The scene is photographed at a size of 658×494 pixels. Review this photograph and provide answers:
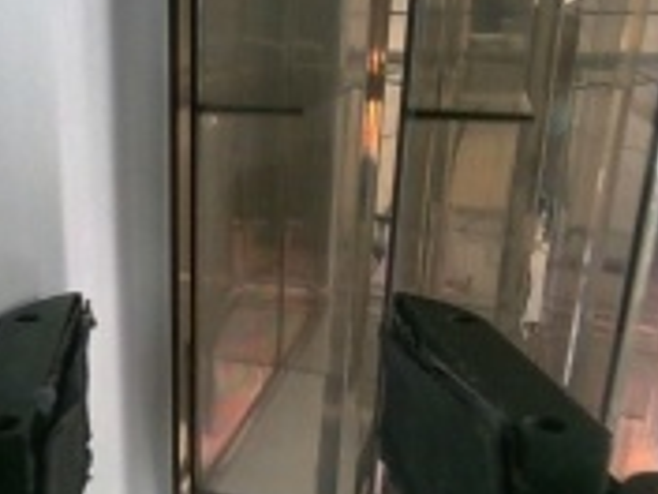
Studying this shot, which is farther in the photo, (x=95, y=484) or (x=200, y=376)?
(x=200, y=376)

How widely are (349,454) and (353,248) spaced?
3.7 cm

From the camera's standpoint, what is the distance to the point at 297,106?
12.9cm

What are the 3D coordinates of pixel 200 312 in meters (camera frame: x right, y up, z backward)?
(-0.023, -0.011, -0.140)

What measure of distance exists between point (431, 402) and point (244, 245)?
56 millimetres

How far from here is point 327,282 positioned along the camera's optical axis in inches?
5.33

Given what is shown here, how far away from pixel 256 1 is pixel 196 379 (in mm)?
65

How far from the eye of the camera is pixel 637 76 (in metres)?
0.120

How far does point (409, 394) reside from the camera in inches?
3.68

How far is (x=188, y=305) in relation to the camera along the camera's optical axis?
140 mm

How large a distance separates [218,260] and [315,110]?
0.097 feet

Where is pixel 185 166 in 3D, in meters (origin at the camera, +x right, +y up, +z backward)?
(-0.024, 0.013, -0.134)

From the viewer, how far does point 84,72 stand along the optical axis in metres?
0.105

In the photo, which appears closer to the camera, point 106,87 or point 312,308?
point 106,87

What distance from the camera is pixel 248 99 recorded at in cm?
13.0

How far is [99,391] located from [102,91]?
44 mm

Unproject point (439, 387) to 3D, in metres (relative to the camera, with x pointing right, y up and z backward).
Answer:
(0.011, -0.015, -0.087)

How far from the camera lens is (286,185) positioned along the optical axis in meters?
0.132

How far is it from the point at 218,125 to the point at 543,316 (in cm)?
5.8

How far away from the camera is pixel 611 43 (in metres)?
0.119
